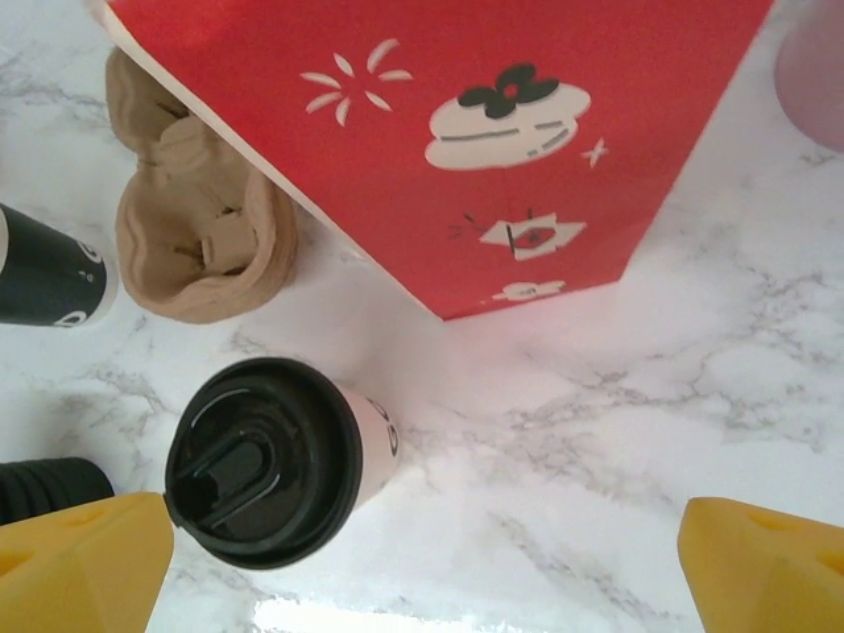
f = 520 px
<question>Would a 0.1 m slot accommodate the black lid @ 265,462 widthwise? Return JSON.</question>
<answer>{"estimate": true}</answer>
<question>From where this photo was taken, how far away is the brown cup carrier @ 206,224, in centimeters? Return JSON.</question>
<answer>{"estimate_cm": 34.8}</answer>
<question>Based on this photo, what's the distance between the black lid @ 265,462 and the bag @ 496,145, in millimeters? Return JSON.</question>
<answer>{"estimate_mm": 151}</answer>
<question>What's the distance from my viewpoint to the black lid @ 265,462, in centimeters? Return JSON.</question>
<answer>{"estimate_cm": 20.7}</answer>
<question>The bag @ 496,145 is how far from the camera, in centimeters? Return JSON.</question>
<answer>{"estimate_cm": 12.9}</answer>
